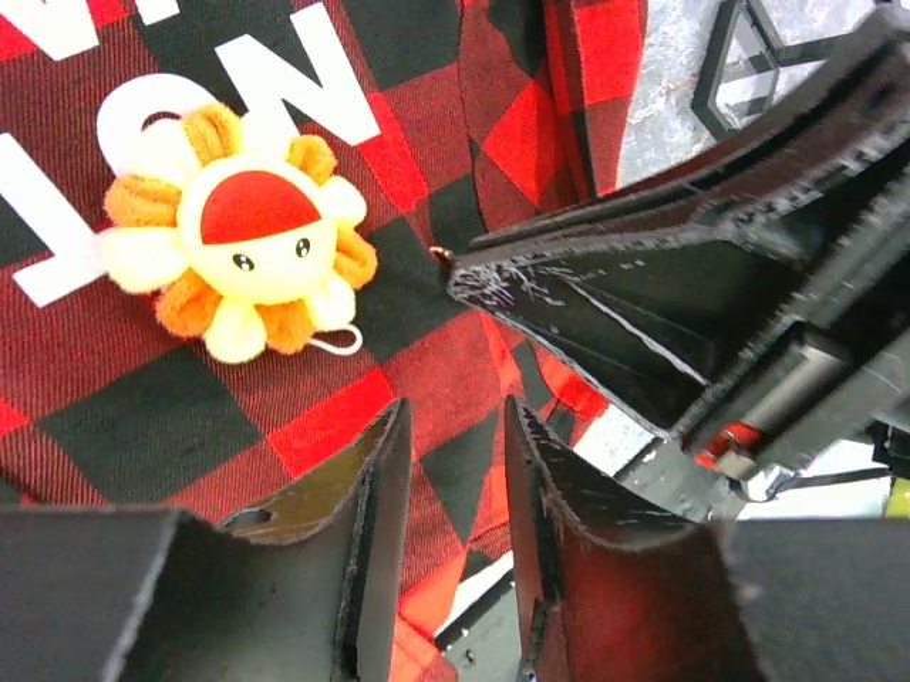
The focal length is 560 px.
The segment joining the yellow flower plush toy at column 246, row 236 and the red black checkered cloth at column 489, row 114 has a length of 11.3 centimeters.
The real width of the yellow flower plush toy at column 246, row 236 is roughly 6.8 centimeters.
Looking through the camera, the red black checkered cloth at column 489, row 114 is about 21.0 centimeters away.
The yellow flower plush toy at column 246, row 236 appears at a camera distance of 14.0 centimeters.
